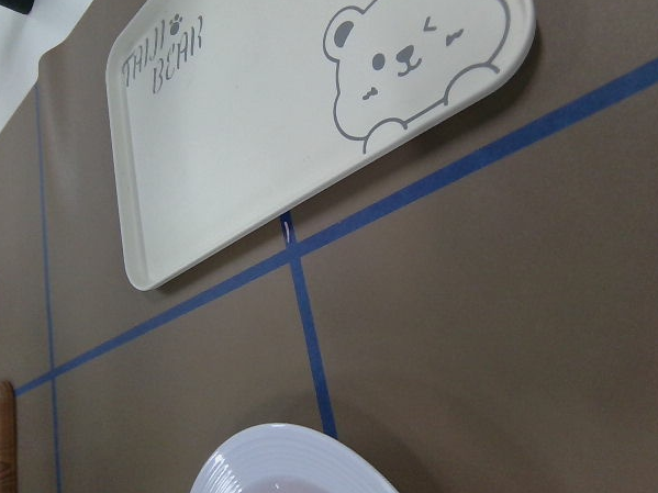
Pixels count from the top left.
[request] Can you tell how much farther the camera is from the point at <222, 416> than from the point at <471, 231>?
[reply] 11.3cm
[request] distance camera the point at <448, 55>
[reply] 27.4cm
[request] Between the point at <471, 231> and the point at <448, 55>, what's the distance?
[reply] 9.7cm
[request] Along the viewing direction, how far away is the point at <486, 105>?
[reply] 25.8cm
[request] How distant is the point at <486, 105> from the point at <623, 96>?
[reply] 6.2cm
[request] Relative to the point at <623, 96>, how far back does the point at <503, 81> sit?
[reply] 3.3cm
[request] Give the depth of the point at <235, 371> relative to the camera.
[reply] 36.6cm
